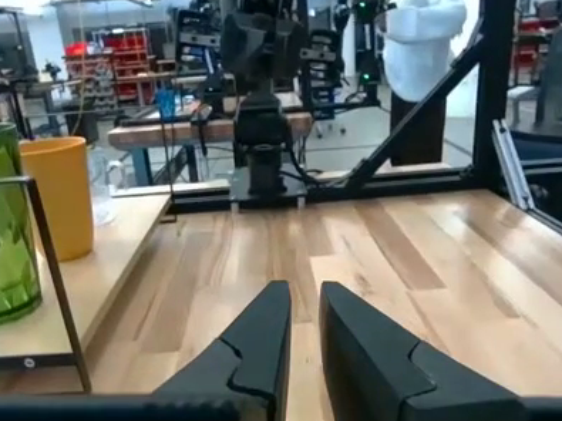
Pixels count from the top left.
Question: Given pixel (54, 391) and pixel (124, 229), return the one farther from the camera. Reply in plain English.
Answer: Pixel (124, 229).

Question: Given pixel (6, 356) and pixel (258, 242), return the one farther from the camera. Reply in plain English.
Answer: Pixel (258, 242).

Question: Given pixel (252, 90) and pixel (261, 350), return the one farther from the camera. Reply in plain English.
Answer: Pixel (252, 90).

Question: Estimate the true distance between pixel (124, 229) and pixel (261, 350). [millimeters] Reply in plain English.
Answer: I get 544 millimeters.

